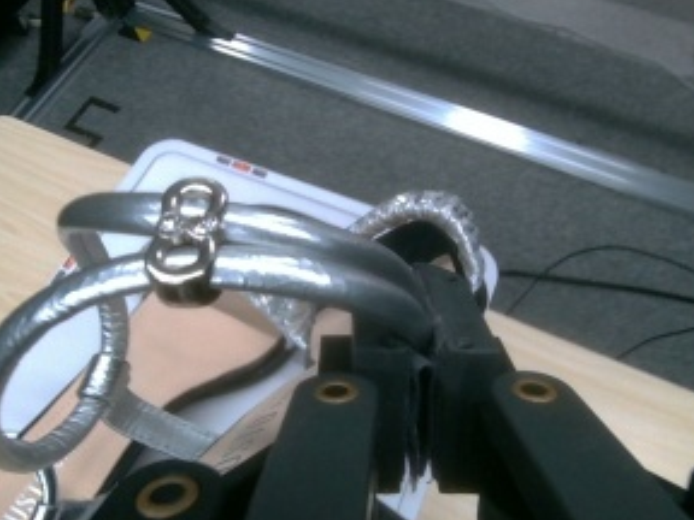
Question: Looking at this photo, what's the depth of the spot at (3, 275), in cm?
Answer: 49 centimeters

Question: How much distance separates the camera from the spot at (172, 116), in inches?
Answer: 55 inches

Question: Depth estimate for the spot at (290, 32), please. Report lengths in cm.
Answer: 154 centimeters

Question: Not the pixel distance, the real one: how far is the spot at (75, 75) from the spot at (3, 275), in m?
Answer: 1.16 meters

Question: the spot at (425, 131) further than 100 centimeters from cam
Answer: yes

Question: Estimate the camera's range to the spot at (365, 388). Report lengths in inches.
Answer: 3 inches

